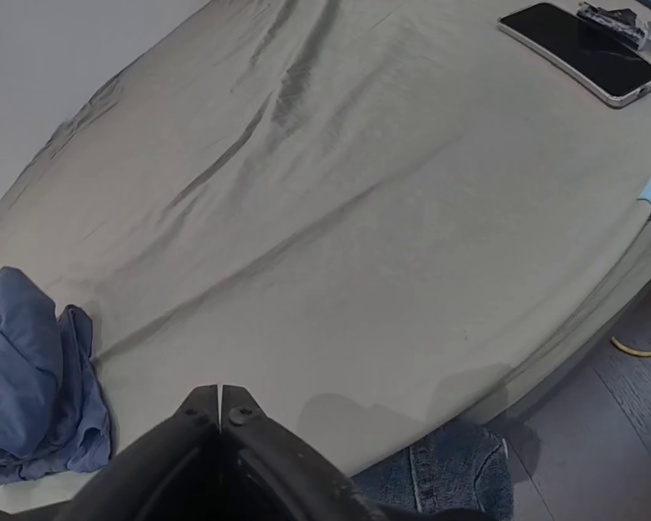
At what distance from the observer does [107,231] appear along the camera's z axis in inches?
14.88

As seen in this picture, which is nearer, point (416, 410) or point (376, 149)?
point (416, 410)

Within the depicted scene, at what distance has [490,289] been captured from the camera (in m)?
0.173

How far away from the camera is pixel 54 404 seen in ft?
0.684

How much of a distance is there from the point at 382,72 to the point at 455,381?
275mm

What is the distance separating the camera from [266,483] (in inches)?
2.58

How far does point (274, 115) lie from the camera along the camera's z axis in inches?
13.43

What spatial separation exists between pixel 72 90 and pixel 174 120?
1.067 metres

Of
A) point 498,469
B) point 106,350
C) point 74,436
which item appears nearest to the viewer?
point 498,469

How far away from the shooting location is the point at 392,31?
0.343 metres

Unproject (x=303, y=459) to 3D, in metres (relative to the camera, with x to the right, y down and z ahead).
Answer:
(-0.002, 0.044, 0.070)

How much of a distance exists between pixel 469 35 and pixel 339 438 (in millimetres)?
349

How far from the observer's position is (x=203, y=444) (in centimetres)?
7.6

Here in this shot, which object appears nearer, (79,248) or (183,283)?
(183,283)

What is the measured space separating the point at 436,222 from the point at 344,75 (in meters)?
0.211

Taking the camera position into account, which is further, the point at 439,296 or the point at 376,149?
the point at 376,149

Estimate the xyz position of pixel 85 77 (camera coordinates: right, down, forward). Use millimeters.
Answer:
(-921, -746, 1041)

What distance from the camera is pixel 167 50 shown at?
859 millimetres

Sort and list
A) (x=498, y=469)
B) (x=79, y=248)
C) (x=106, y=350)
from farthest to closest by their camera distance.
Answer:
(x=79, y=248)
(x=106, y=350)
(x=498, y=469)

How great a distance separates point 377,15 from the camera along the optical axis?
1.243 feet

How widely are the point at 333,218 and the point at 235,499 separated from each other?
7.44 inches

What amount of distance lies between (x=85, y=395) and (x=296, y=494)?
0.859 feet

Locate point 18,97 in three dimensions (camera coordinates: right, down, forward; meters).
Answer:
(-1.200, -0.671, 0.925)
